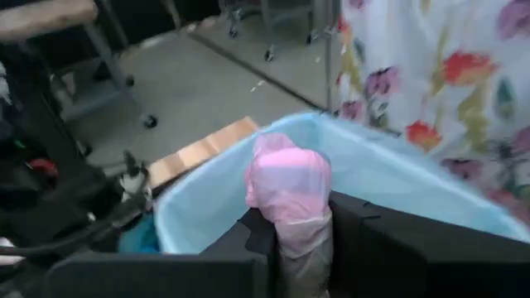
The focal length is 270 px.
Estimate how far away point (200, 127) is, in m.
2.29
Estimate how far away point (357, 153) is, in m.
0.24
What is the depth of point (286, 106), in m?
2.32
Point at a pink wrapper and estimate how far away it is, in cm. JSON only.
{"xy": [287, 186], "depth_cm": 8.0}
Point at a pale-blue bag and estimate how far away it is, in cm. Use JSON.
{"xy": [389, 179], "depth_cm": 22.0}
